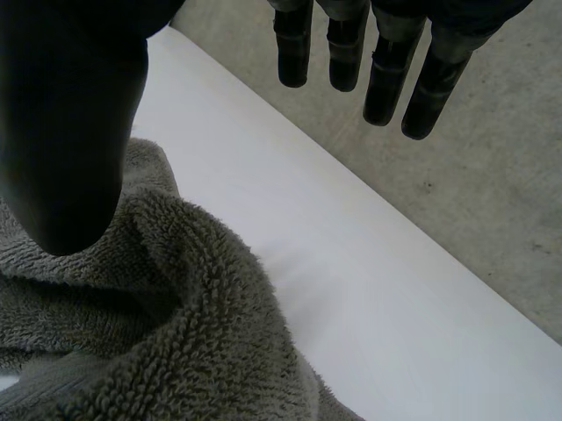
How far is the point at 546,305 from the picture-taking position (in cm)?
59.5

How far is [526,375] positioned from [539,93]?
0.425m

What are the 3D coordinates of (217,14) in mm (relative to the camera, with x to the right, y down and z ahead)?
(-150, -481, 854)

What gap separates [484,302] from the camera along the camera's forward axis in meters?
0.572

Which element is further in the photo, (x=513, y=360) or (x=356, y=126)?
(x=356, y=126)

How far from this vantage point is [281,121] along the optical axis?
763mm

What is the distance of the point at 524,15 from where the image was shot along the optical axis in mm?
534

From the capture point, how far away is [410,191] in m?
0.684

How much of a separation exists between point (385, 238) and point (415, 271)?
2.82 inches

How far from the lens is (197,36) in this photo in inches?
35.51

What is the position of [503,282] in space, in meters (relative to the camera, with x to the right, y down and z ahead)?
(0.411, 0.137, 0.625)

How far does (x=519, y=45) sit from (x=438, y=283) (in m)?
0.403

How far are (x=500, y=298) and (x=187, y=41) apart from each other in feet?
2.973

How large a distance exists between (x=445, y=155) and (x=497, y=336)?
31.6 cm

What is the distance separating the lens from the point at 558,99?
1.756 ft

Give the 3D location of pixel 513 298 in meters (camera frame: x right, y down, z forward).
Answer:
(0.426, 0.165, 0.620)

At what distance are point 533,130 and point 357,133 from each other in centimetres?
29.9

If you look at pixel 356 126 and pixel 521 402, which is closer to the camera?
pixel 521 402

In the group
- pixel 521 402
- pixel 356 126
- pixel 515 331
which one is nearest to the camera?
pixel 521 402

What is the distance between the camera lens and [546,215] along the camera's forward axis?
571mm

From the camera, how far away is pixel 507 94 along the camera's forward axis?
56.8 centimetres

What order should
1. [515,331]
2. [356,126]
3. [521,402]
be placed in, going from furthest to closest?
[356,126] → [515,331] → [521,402]

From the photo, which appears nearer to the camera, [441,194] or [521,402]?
[521,402]
